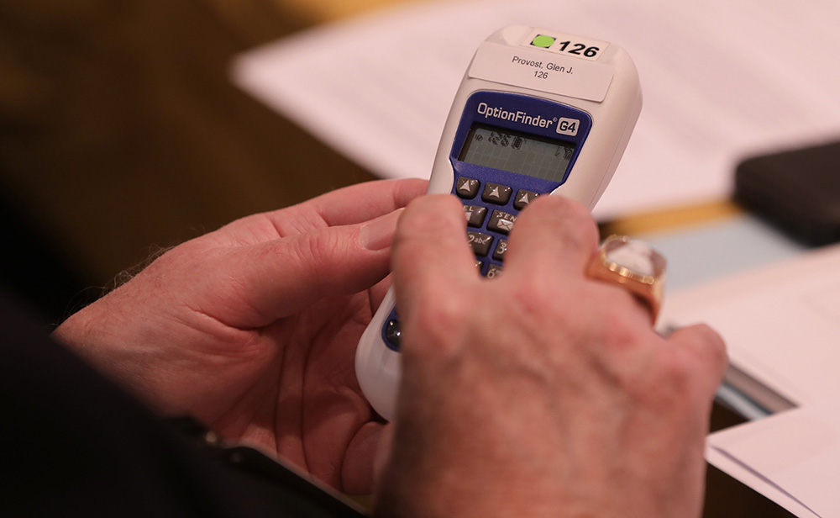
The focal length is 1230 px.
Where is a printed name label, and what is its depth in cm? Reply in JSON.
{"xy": [541, 71], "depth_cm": 42.9}
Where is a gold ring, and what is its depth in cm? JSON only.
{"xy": [632, 269], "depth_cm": 34.8}
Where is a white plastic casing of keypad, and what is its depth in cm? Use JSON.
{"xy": [533, 79], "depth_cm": 42.9}
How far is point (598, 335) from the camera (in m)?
0.33
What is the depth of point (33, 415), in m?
0.28
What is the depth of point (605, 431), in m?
0.33
